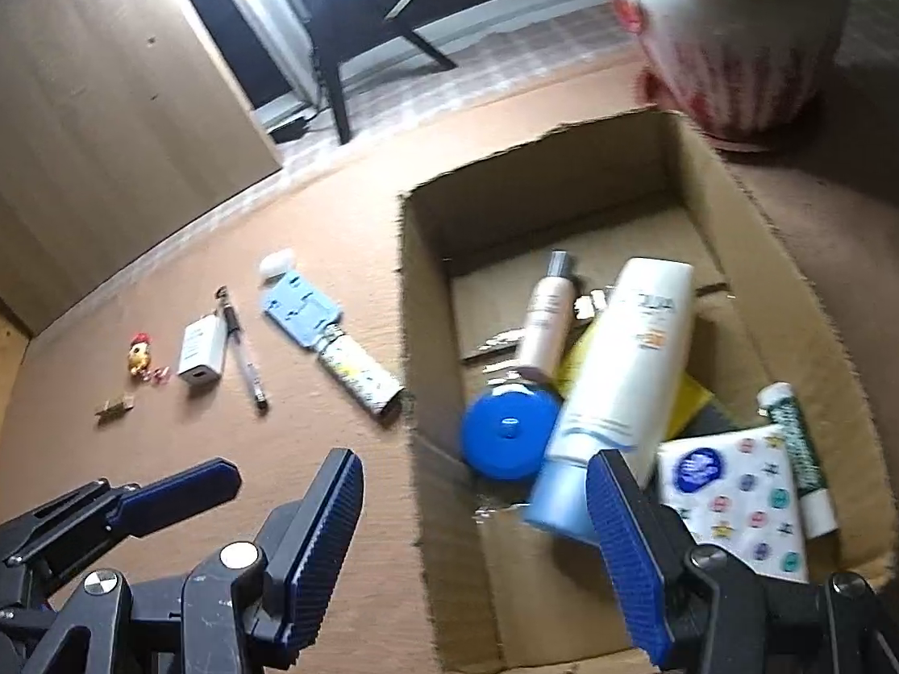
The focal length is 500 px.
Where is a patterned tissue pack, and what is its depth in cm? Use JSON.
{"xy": [736, 497], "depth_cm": 15.9}
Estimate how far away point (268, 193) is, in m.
0.48
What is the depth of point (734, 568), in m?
0.07
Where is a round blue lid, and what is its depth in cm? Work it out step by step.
Pixel: (511, 430)
Endpoints: (490, 479), (521, 383)
Apparent size = sqrt((521 - 490)^2 + (479 - 383)^2) = 101 px
Real size: about 4.9 cm
Depth = focal length * real size / apparent size = 500 * 4.9 / 101 = 24.3 cm
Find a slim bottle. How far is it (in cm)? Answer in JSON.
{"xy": [548, 312], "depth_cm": 25.2}
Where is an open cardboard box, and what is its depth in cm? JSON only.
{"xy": [418, 336], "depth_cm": 23.7}
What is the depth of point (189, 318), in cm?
41.2
